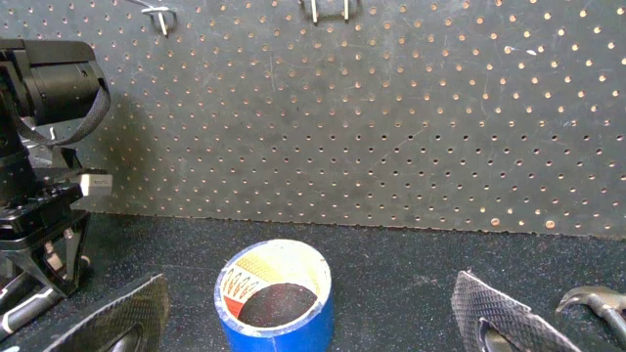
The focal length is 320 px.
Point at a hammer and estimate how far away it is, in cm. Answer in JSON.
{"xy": [604, 299], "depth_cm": 24.2}
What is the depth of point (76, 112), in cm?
29.4
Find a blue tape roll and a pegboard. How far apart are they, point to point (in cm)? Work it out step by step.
Blue tape roll: at (300, 336), depth ≈ 20.1 cm
Pegboard: at (423, 115), depth ≈ 31.1 cm
Offset in the image plane ≈ 19.8 cm
Depth offset = 31.1 − 20.1 = 11.0 cm
Total distance = √(offset in the image plane² + depth offset²) = √(19.8² + 11.0²) = 22.7 cm
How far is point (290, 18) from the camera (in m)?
0.300
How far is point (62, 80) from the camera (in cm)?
27.6
